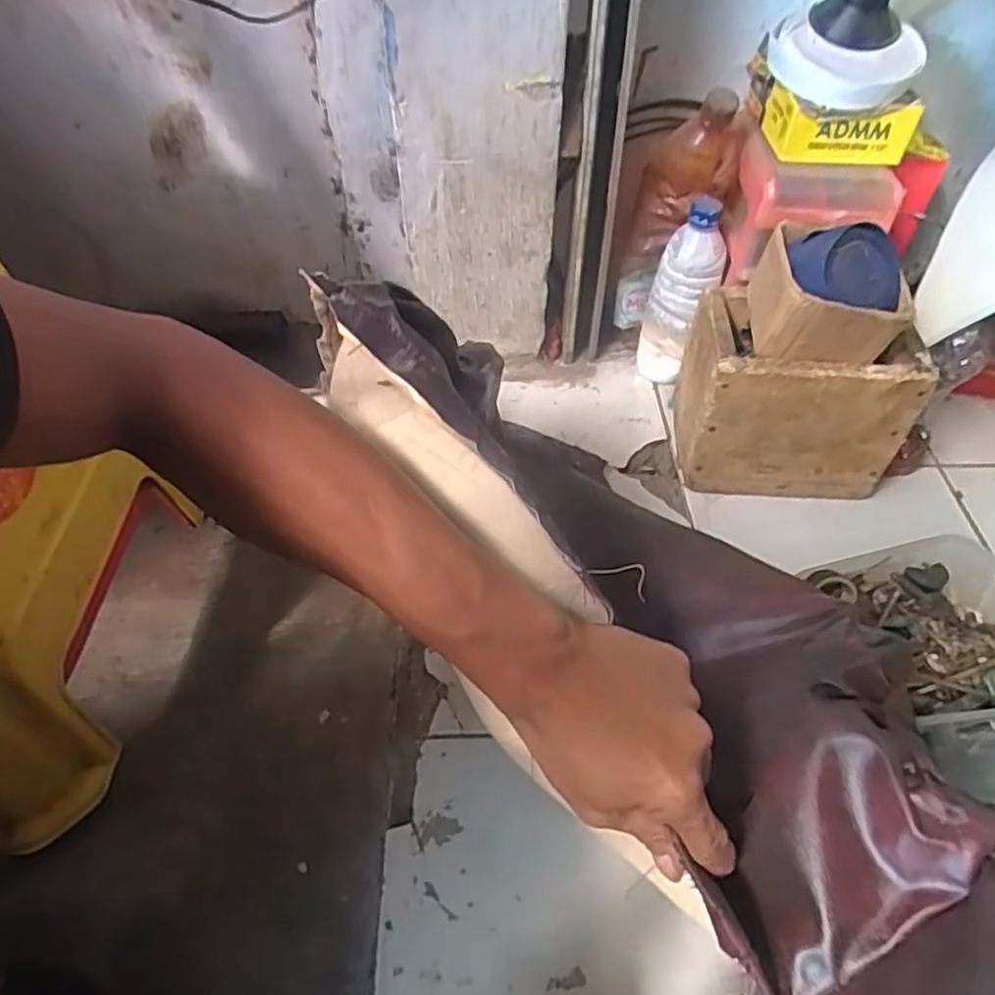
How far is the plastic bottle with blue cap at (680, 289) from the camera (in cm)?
77.8
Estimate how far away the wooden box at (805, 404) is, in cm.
68.8
